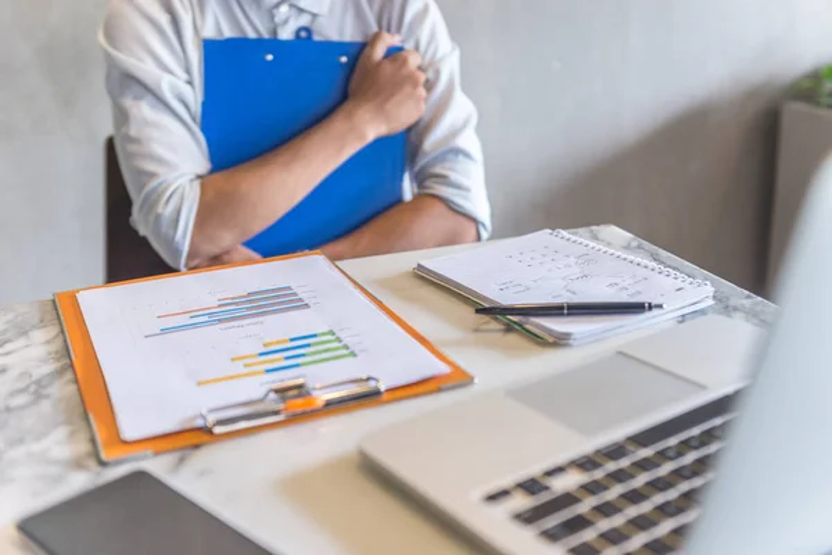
**Question:** Determine the distance from the black pen seen at column 570, row 310 to the orange clipboard seen at column 279, row 397.
**Answer:** 230 millimetres.

**Question:** Please determine whether the orange clipboard seen at column 279, row 397 is closer to the camera than the spiral notebook seen at column 566, row 282.
**Answer:** Yes.

**Question:** What's the z-distance of the metal clip on clipboard seen at column 290, row 403 from the camera?
**Answer:** 842 millimetres.

**Question:** need distance the bar chart printout seen at column 239, row 339 to the blue clipboard seen at column 283, row 113
**Answer:** 464 millimetres.

**Question:** Check if the blue clipboard seen at column 283, row 113 is closer to camera than the bar chart printout seen at column 239, row 339.
**Answer:** No.

**Question:** Find the distance between the black pen seen at column 570, row 310 and the camera.
**Answer:** 960 millimetres.

